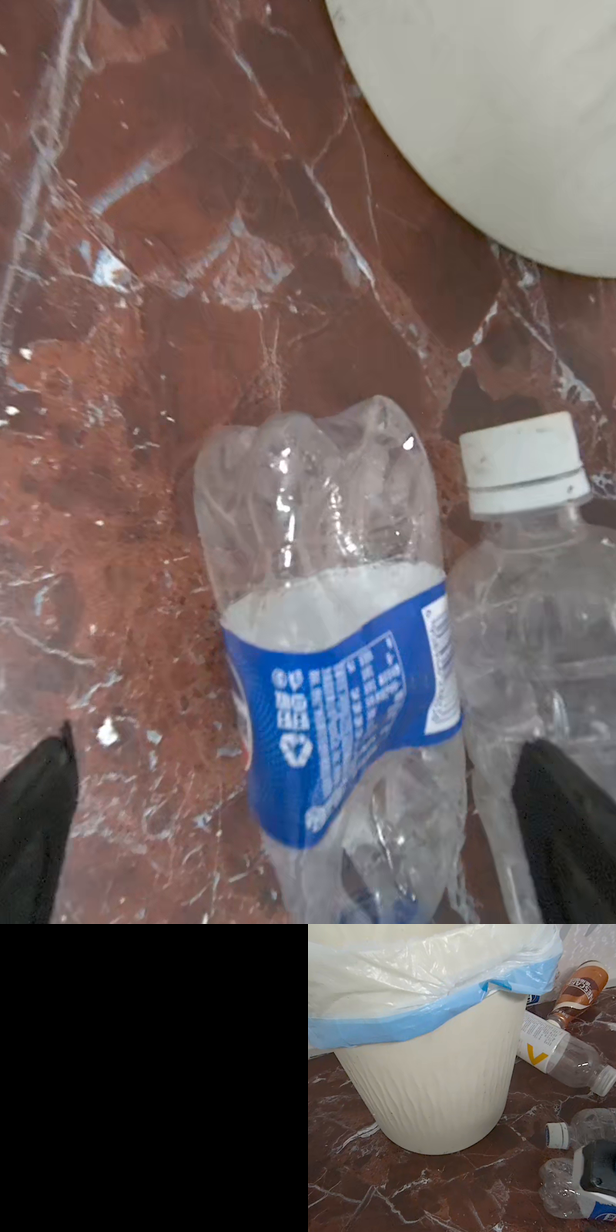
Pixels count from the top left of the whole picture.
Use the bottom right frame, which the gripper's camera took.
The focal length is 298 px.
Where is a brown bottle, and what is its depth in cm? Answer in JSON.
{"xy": [580, 993], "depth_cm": 51.8}
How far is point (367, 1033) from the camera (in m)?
0.228
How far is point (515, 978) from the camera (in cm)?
23.1
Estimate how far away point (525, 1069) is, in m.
0.496
